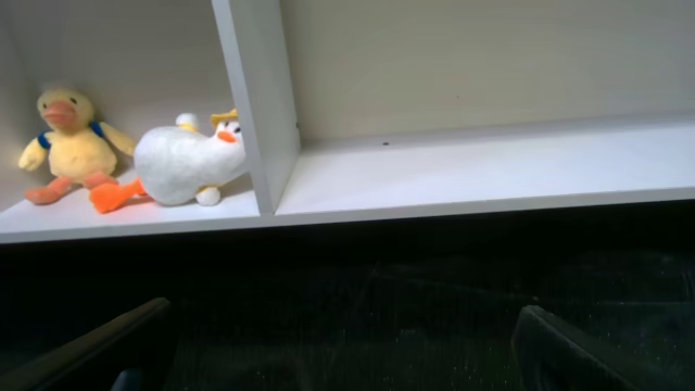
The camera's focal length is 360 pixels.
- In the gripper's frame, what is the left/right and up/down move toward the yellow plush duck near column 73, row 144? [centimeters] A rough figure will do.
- You'd move 32 centimetres left and 6 centimetres down.
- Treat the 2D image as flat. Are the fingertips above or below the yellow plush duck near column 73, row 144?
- The fingertips appear below the yellow plush duck near column 73, row 144 in the 2D image.
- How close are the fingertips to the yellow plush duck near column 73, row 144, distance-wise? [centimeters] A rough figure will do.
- 44 centimetres away.
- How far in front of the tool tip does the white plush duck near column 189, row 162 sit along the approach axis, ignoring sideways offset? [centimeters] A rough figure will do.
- 23 centimetres ahead.
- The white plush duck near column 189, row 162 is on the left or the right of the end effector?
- I'd say left.
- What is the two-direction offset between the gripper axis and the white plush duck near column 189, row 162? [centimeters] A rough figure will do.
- Shift 15 centimetres left and 5 centimetres down.
